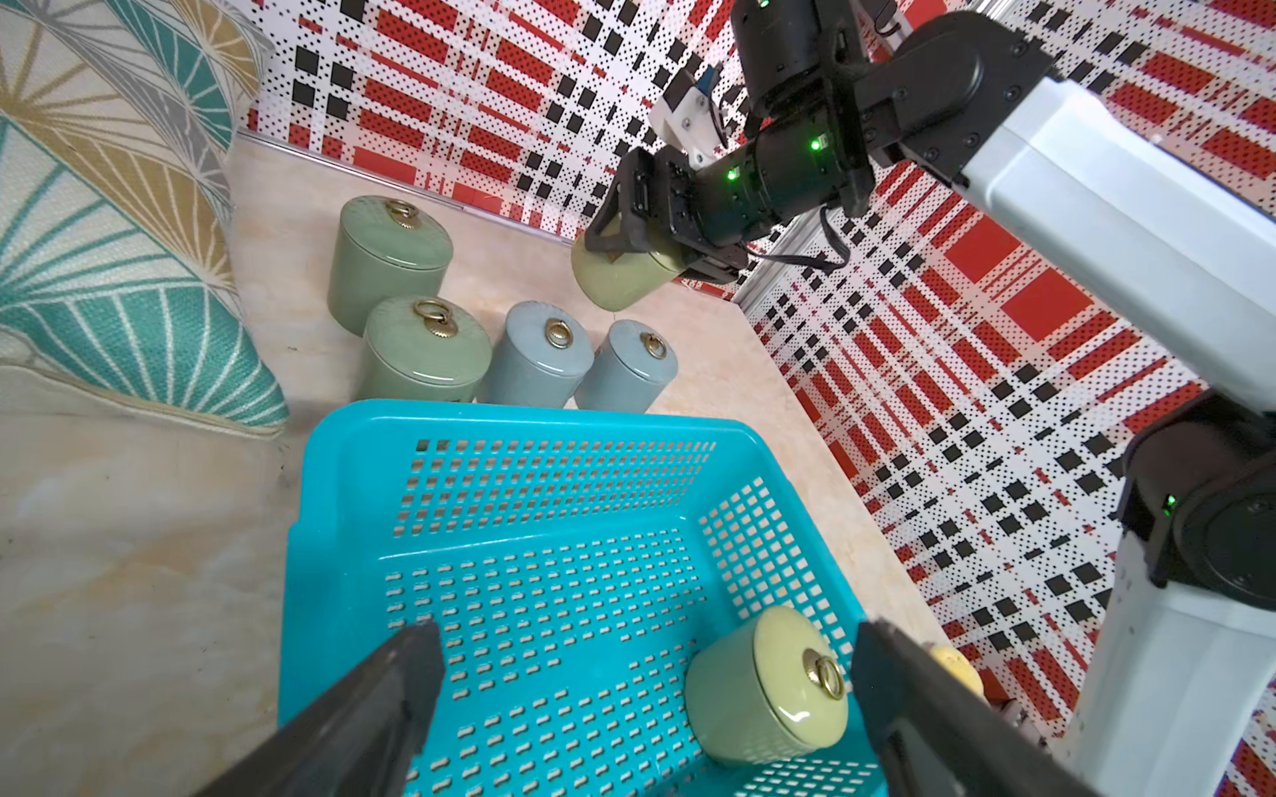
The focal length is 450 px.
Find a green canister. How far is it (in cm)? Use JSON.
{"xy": [768, 709], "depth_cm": 28.0}
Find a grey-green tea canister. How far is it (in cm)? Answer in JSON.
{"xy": [392, 256], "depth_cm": 33.6}
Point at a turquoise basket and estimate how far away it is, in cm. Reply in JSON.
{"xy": [587, 540], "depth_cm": 37.9}
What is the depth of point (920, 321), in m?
0.728
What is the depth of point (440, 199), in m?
0.577
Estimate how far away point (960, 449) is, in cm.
67.5
